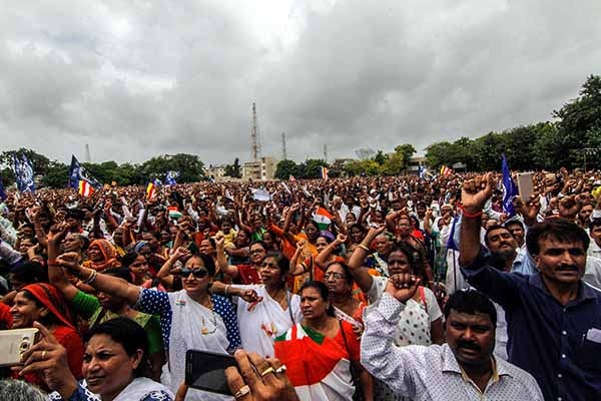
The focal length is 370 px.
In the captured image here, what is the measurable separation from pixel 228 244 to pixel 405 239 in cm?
253

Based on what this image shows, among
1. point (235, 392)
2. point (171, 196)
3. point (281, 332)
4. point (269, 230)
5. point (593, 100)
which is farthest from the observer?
point (593, 100)

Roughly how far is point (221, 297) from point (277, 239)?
2582 millimetres

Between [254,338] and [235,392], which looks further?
[254,338]

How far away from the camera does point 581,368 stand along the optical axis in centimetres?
172

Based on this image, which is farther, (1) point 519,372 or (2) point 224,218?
(2) point 224,218

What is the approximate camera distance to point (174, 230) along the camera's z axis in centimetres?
633

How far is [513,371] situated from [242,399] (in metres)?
1.27

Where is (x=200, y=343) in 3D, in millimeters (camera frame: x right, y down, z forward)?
(-660, 945, 2479)

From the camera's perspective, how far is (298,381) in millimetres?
2123

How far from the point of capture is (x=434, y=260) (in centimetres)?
609

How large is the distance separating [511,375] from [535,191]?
25.2 ft

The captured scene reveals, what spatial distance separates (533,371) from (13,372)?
264 centimetres

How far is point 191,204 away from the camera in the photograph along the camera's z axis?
12617 millimetres

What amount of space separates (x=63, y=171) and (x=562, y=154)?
54523 millimetres

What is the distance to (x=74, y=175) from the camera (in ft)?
37.4

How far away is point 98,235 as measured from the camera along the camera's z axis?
623 cm

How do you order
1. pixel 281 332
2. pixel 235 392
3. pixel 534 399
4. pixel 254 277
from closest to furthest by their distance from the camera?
pixel 235 392
pixel 534 399
pixel 281 332
pixel 254 277

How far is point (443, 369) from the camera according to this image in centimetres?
169

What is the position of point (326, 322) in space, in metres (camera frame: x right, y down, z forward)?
(0.17, 0.79, 2.42)

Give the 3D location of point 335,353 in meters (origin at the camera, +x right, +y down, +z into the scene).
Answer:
(0.20, 0.89, 2.18)

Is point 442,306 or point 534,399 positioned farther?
point 442,306

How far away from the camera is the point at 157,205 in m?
12.0
